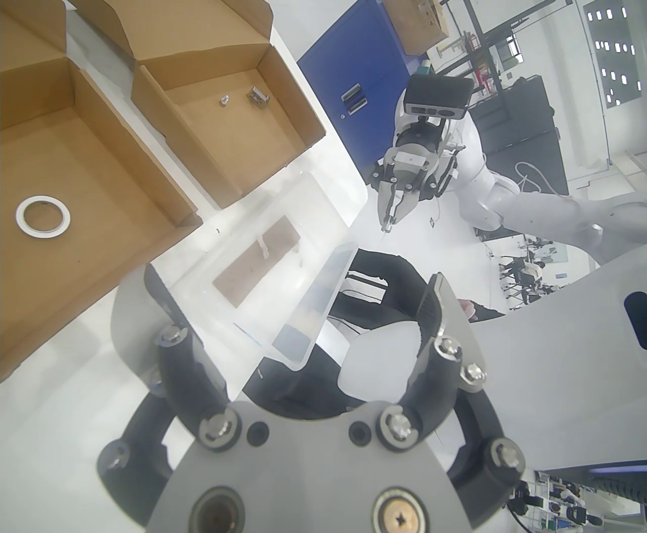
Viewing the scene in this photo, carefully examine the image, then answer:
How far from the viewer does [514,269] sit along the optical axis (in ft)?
17.167

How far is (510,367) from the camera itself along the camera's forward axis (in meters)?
0.311

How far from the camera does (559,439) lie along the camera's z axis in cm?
24.1

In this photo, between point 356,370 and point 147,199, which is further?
point 356,370

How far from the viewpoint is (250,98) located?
50.2cm

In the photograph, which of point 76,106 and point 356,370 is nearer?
point 76,106

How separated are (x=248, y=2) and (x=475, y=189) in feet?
1.945

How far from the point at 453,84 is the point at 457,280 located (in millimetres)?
3912

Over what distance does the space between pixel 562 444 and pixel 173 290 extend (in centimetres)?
52.2

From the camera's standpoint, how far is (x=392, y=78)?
1056 millimetres

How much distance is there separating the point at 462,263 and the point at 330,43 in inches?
148.74

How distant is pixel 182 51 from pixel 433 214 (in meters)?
3.576

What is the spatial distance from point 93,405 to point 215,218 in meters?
0.299

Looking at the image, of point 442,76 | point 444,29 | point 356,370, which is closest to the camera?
point 442,76

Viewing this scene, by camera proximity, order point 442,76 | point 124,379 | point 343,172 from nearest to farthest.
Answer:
point 442,76
point 124,379
point 343,172

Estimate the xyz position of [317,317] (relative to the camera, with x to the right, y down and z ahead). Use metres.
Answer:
(0.007, 0.092, 0.430)

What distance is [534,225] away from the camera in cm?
46.3

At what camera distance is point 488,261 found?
5137 mm

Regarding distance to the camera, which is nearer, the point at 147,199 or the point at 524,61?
the point at 147,199

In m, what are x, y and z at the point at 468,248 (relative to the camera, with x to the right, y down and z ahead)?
(2.777, -0.314, 4.289)

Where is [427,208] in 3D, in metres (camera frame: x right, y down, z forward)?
(1.517, -0.774, 3.211)

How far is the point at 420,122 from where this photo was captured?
342mm

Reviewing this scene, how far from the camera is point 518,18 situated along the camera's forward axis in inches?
86.07
